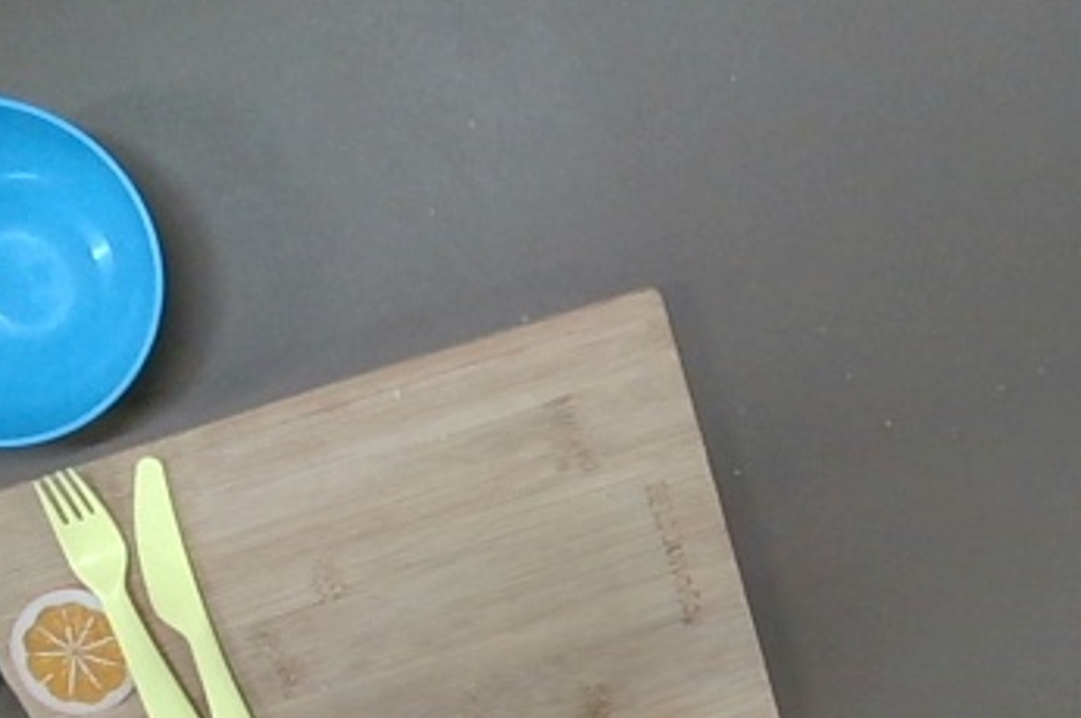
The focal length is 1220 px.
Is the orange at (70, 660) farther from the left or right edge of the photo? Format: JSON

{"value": "right"}

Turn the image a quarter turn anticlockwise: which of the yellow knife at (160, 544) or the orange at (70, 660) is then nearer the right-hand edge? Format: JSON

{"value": "the orange"}

